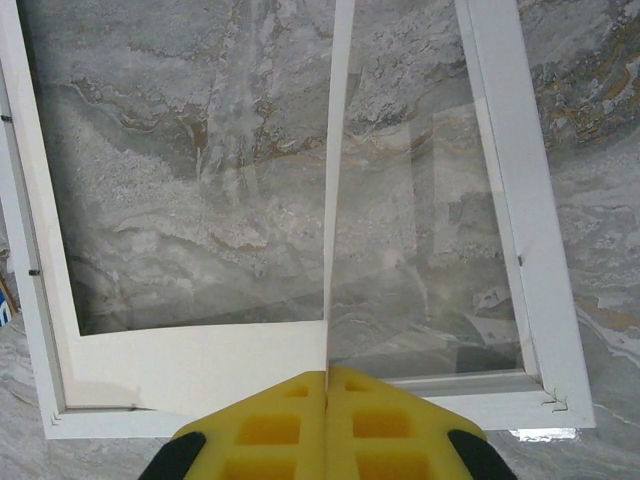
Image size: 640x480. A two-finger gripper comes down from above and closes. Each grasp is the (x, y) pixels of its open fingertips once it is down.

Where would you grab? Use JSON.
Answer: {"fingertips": [[473, 256], [597, 293]]}

